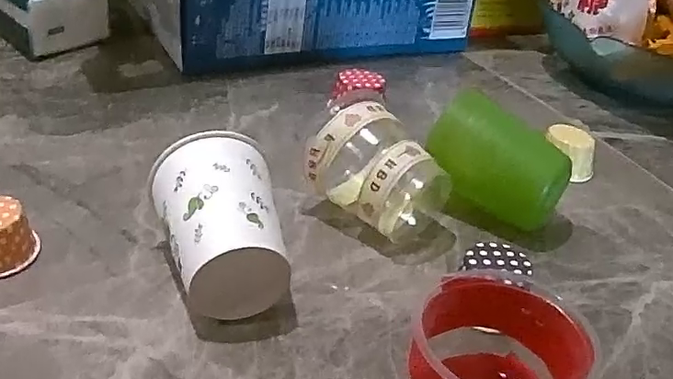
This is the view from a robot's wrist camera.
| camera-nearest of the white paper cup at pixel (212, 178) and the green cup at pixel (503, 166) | the white paper cup |
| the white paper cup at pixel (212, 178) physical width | 0.06 metres |
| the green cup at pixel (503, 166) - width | 0.06 metres |
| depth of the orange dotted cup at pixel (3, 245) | 0.34 metres |
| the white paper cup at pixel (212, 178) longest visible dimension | 0.10 metres |
